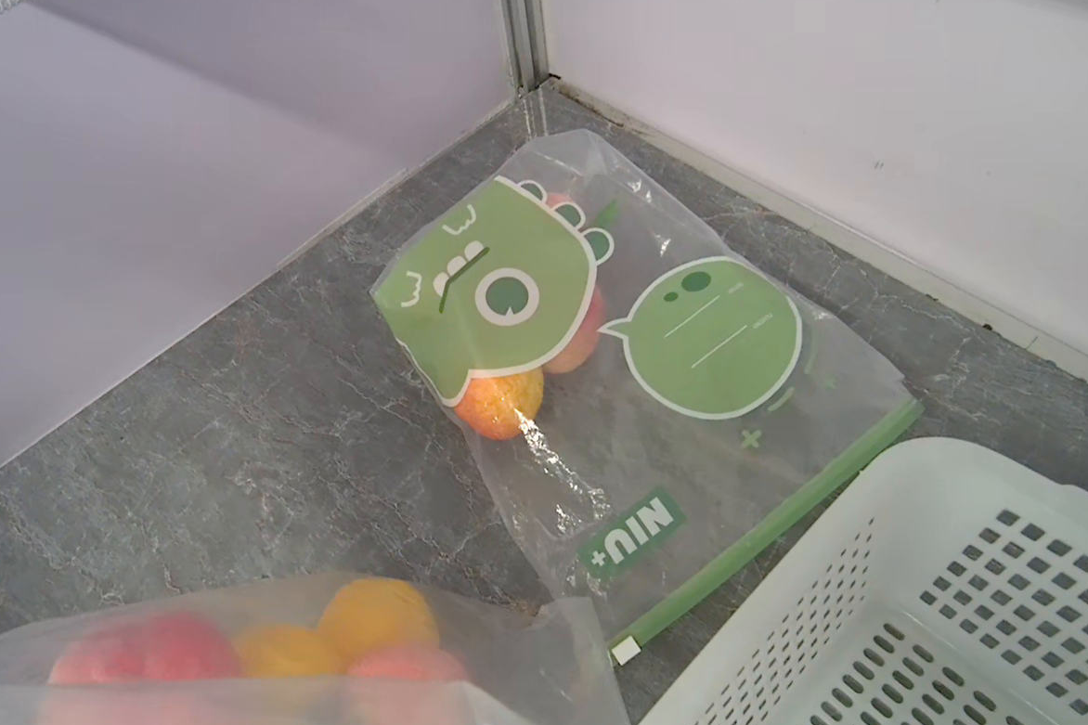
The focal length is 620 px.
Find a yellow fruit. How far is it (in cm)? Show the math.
Position in the image: (502, 403)
Opposite edges: (456, 414), (541, 401)
Size in pixels = √((541 − 456)² + (414 − 401)²) = 86 px
Physical size ≈ 6.0 cm
Depth = focal length × physical size ÷ size in pixels = 620 × 6.0 ÷ 86 = 43.3 cm
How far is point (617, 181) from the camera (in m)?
0.47
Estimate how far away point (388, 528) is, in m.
0.46
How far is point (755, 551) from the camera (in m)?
0.38
